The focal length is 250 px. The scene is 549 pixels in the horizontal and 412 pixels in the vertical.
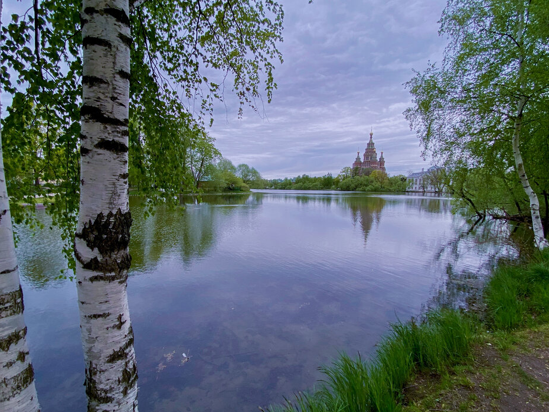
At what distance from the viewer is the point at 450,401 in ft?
8.43

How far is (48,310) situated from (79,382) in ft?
9.74

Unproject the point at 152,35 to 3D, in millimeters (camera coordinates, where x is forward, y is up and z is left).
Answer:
(2730, 1832, 1326)

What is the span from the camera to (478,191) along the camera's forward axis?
49.9 ft

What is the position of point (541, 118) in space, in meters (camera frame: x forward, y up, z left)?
(7.85, 2.64, -8.11)

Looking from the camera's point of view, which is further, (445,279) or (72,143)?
(445,279)

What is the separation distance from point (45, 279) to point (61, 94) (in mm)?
7443

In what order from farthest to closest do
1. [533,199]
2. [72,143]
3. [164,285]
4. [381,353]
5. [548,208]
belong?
[548,208], [533,199], [164,285], [381,353], [72,143]

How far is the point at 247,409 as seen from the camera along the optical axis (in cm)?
333

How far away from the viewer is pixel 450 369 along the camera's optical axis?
315 centimetres

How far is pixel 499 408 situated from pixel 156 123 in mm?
4534

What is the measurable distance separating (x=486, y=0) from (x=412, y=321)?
1041 centimetres

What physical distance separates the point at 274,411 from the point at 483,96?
32.7 ft

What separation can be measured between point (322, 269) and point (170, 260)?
5.70 m

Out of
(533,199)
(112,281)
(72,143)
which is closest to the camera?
(112,281)

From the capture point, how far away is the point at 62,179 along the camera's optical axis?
2649mm

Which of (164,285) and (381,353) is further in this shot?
(164,285)

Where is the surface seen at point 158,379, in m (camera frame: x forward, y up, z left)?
(3.75, -2.69, 1.81)

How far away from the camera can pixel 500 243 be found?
13.0m

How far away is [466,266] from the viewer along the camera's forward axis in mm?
9260

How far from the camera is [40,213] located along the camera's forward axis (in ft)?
60.3

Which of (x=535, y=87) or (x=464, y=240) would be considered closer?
(x=535, y=87)

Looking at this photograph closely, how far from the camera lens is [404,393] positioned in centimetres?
282
